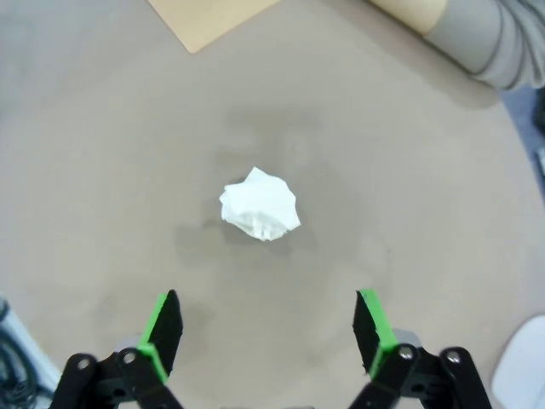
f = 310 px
- Camera distance of the point at 57,147?
- 24.7 cm or so.
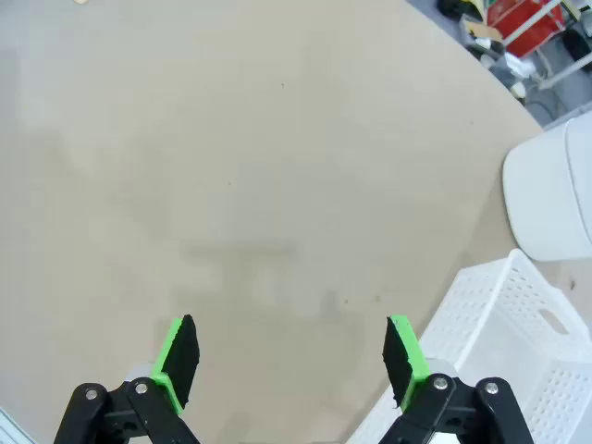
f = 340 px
- Camera distance of the point at 405,93?
- 29.5 cm or so.
